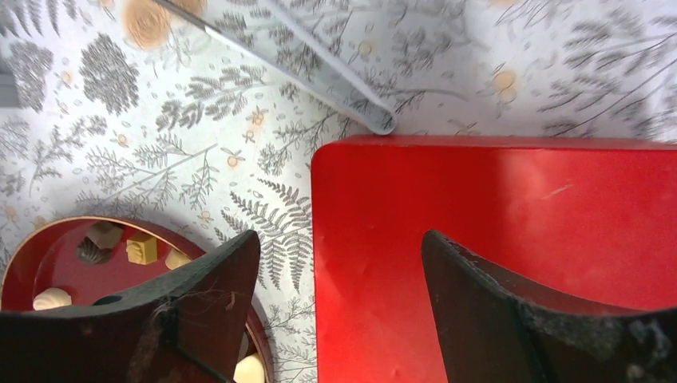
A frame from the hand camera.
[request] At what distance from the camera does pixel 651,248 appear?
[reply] 6.5 inches.
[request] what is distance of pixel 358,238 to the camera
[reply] 7.7 inches.
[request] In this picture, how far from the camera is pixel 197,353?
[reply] 3.5 inches.
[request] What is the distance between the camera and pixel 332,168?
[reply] 7.5 inches.
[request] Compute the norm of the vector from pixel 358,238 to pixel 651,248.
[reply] 5.7 inches.
